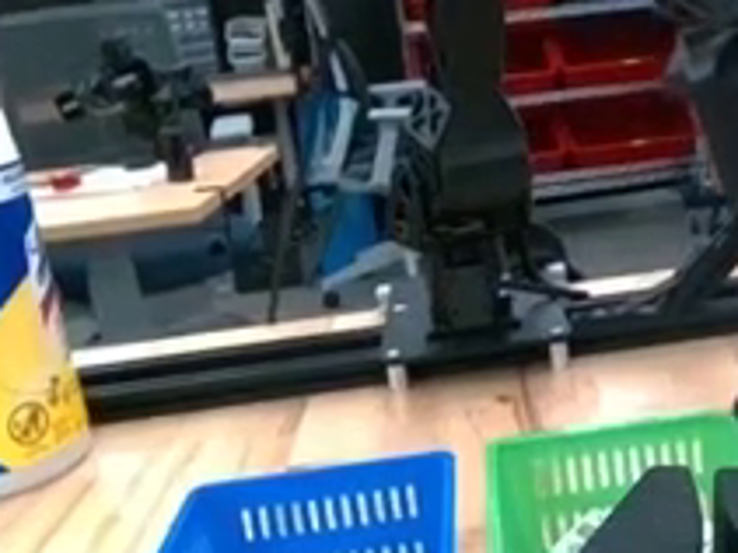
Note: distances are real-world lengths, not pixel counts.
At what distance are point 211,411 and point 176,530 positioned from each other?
0.918 feet

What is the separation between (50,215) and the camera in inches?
73.61

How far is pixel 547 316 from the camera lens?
743 millimetres

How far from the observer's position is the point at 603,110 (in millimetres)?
3342

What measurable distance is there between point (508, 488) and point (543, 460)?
23mm

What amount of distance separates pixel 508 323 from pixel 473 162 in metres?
0.11

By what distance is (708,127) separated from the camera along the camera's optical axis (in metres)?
0.42

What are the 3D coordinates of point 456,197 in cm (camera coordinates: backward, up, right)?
(-71.3, 4.9, 5.7)

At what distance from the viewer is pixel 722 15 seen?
394 millimetres

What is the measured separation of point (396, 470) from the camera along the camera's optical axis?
485mm

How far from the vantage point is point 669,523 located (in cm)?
8.7

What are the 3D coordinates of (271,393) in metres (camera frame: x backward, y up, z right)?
(-0.755, -0.076, -0.058)

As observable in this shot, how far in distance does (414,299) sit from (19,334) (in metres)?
0.25

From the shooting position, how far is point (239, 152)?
7.318 feet

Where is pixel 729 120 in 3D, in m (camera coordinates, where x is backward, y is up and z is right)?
(-0.412, 0.059, 0.135)

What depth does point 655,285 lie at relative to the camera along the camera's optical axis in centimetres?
79.5
